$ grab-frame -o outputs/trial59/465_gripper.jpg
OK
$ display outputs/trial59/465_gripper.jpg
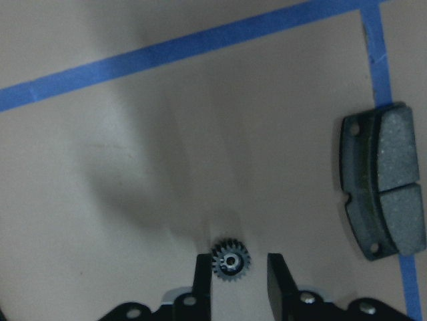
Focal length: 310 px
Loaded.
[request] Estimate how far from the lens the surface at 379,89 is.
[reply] 16.6 centimetres
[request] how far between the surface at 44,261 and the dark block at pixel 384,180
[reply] 18.9 centimetres
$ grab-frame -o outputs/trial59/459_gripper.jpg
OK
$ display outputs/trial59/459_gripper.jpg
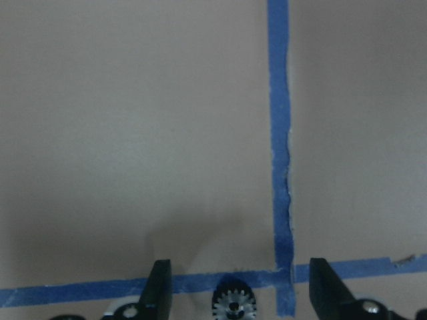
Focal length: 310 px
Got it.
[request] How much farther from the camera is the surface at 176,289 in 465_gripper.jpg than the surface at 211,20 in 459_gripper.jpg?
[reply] 3.7 centimetres
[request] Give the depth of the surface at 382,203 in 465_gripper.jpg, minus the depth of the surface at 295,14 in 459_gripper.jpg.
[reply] 2.7 centimetres
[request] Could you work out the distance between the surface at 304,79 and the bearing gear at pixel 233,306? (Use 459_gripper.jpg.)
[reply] 11.7 centimetres
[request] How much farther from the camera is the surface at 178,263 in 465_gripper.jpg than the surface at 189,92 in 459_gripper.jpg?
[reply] 2.9 centimetres
